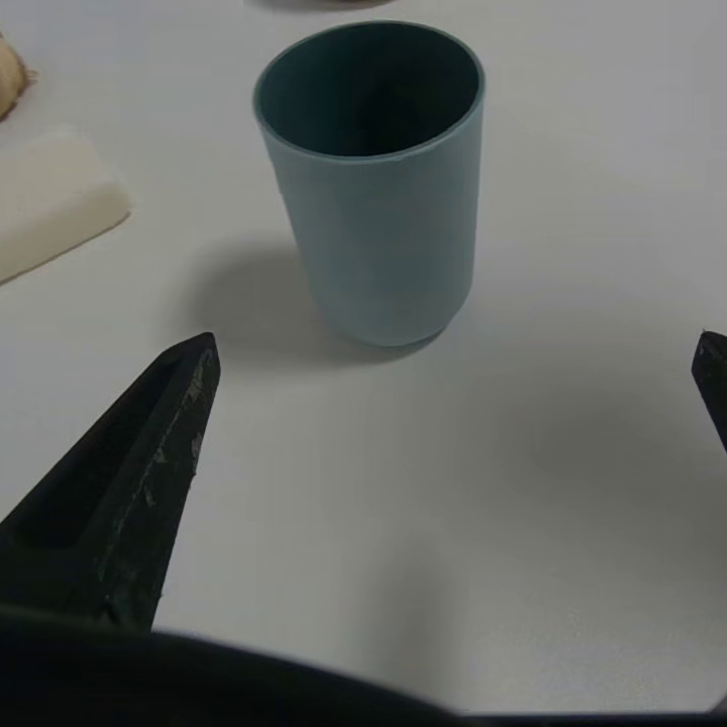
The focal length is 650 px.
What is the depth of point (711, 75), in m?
0.350
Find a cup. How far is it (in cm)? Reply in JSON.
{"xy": [367, 97], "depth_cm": 23.1}
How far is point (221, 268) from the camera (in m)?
0.300
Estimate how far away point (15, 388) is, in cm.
27.3
